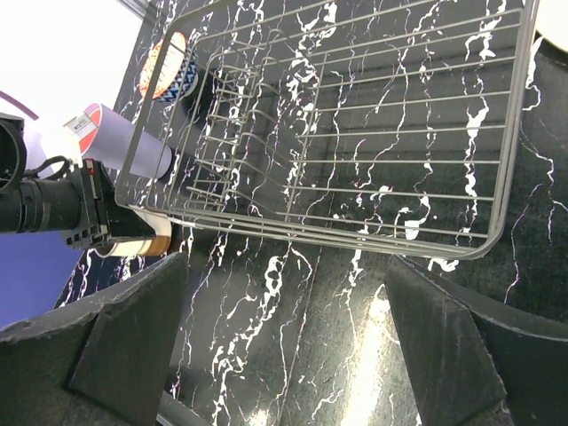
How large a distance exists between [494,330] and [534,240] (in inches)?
9.39

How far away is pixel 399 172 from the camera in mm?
336

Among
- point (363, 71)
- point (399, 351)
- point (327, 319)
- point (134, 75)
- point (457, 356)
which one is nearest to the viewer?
point (457, 356)

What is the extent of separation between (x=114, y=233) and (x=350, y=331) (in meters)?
0.291

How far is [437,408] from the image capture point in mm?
97

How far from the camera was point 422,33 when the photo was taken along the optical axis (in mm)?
357

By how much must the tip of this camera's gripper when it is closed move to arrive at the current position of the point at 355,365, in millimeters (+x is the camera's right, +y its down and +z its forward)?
(64, 116, 165)

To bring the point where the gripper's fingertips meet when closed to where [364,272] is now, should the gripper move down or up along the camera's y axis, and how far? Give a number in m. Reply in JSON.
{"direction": "down", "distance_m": 0.033}

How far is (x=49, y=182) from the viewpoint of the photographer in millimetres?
376

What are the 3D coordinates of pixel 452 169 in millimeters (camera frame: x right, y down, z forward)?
(147, -42, 308)

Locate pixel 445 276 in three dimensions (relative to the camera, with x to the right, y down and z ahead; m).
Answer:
(0.133, 0.050, 0.290)

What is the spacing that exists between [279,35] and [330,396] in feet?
1.513

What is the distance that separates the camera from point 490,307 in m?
0.086

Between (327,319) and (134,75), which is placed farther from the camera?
(134,75)

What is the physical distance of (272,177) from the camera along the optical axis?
0.431 meters

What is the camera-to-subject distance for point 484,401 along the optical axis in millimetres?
74

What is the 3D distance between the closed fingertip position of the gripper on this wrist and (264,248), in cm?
26.2

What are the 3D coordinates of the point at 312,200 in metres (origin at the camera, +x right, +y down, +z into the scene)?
(0.028, -0.018, 0.387)

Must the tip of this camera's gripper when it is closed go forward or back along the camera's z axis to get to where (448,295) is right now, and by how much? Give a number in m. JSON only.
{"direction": "back", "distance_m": 0.054}

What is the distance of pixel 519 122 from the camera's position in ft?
0.927

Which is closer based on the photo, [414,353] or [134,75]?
[414,353]

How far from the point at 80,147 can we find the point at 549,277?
52.9 cm

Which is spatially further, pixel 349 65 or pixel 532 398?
pixel 349 65

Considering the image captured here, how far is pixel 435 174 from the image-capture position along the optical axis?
1.038ft

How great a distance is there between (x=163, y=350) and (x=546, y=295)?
0.263 metres

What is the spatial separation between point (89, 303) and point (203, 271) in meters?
0.375

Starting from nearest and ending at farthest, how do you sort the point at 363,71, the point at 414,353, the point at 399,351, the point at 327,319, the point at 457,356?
the point at 457,356
the point at 414,353
the point at 399,351
the point at 327,319
the point at 363,71
